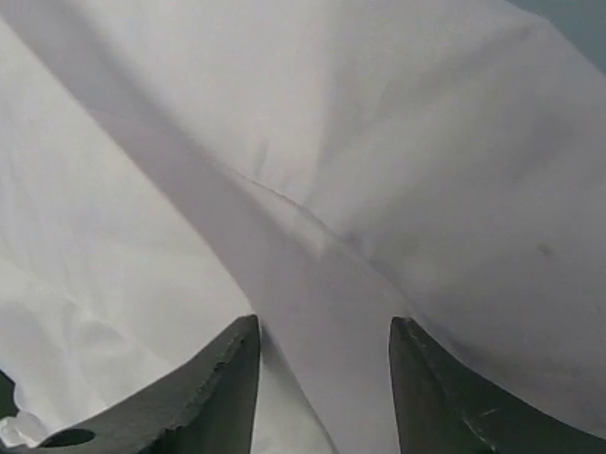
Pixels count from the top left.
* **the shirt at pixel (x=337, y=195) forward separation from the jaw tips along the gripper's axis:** 23 mm
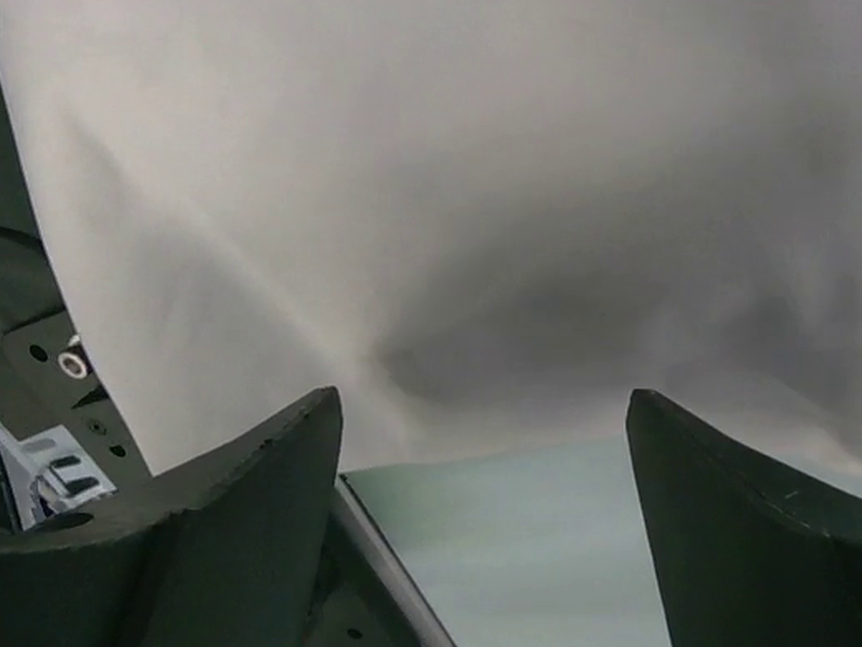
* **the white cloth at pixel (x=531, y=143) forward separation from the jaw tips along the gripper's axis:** 41 mm
